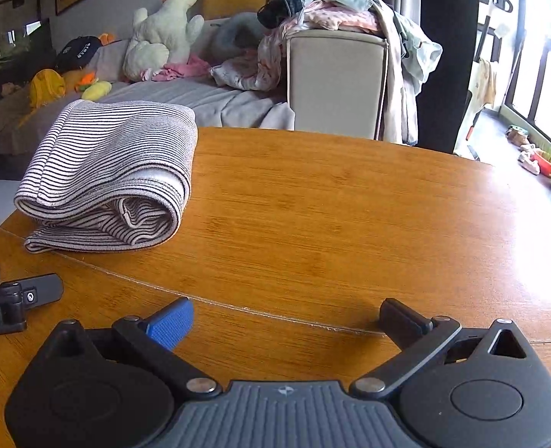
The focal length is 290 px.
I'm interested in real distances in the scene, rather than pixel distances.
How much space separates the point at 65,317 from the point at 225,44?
128.8 centimetres

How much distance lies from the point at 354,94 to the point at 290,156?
17.19 inches

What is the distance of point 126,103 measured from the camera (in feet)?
0.840

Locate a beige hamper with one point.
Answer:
(336, 81)

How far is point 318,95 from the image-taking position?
65.4 centimetres

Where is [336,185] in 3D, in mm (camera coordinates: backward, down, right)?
(-255, -35, 55)

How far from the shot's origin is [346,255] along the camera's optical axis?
187 mm

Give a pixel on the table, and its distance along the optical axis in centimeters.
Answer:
(340, 211), 22.4 centimeters

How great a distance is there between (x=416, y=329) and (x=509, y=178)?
32.9 centimetres

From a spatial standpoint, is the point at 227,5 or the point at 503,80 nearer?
the point at 227,5

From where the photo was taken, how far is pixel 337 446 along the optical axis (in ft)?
0.124

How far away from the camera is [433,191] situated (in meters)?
0.248

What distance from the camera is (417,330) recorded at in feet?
0.296

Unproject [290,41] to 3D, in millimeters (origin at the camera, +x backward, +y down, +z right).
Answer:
(-594, -444, 33)

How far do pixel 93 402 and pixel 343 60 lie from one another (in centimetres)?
70.9

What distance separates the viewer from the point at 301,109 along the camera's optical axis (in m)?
0.690

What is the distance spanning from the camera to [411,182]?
26.0 cm

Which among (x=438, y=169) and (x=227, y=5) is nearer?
(x=438, y=169)

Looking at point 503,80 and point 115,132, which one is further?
point 503,80
